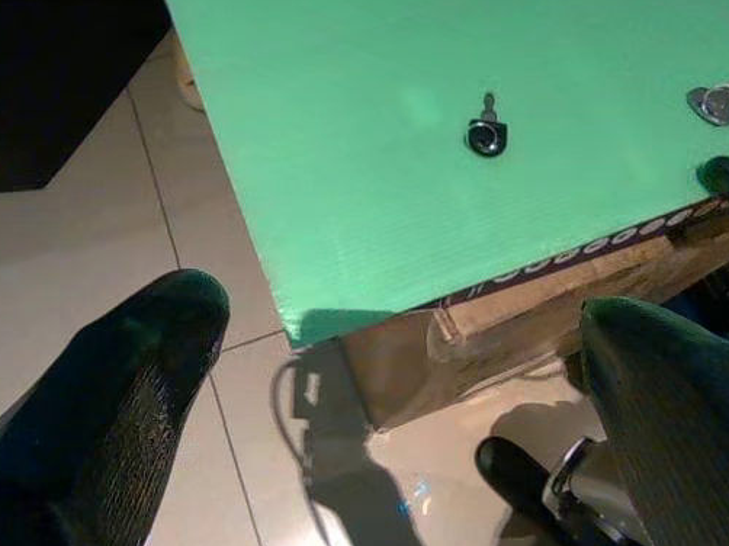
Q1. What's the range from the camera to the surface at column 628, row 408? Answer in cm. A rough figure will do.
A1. 9

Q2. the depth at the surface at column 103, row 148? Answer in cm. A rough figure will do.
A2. 88

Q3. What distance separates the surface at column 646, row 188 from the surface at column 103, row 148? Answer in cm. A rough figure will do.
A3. 80

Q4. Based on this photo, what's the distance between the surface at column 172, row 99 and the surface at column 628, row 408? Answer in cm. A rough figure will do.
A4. 93

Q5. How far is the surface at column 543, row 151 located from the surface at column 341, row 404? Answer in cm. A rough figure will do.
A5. 53

